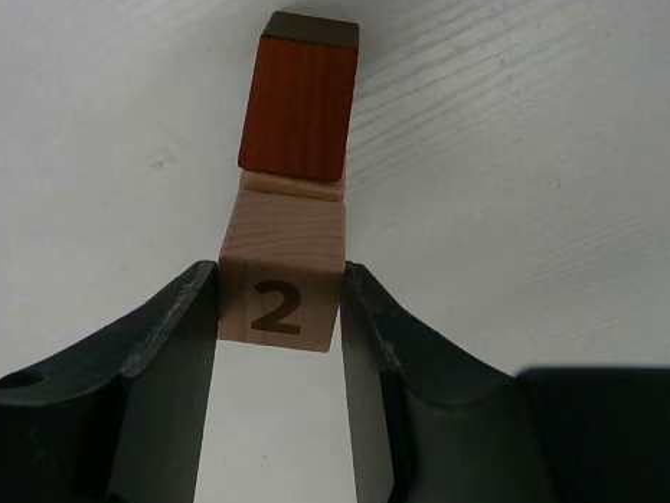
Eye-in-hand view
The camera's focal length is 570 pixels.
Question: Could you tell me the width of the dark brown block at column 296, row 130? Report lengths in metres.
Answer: 0.028 meters

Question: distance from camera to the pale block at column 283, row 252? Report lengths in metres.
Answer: 0.139 meters

